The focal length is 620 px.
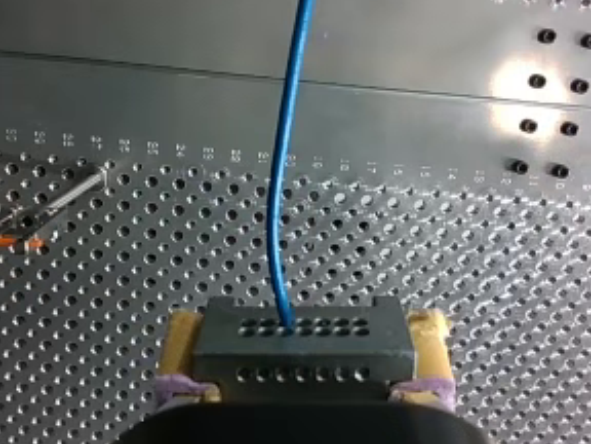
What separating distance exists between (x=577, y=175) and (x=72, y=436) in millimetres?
452

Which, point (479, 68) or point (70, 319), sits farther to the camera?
point (70, 319)

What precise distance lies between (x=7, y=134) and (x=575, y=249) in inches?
16.86

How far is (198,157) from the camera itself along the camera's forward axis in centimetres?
45.0

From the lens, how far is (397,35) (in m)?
0.43

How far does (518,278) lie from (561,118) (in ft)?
0.41

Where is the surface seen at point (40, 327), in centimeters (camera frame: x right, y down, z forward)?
(-20.1, 8.3, 48.6)

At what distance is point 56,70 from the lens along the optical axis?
43.3 cm

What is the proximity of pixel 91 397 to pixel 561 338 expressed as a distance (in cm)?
38.4

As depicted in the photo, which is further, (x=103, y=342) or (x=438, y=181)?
(x=103, y=342)

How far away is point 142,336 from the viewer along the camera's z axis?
0.49m

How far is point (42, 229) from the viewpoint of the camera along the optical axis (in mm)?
315

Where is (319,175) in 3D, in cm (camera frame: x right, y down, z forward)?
(1.7, -3.4, 45.5)

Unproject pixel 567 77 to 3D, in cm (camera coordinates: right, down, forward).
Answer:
(19.0, -10.1, 43.7)

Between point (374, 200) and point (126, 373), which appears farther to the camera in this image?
point (126, 373)

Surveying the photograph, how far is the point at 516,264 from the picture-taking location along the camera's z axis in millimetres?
478

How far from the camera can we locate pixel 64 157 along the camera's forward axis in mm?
450

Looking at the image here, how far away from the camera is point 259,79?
1.439ft

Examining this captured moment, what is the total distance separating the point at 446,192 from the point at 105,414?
0.33 meters

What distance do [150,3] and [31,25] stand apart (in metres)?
0.08

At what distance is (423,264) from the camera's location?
475 mm
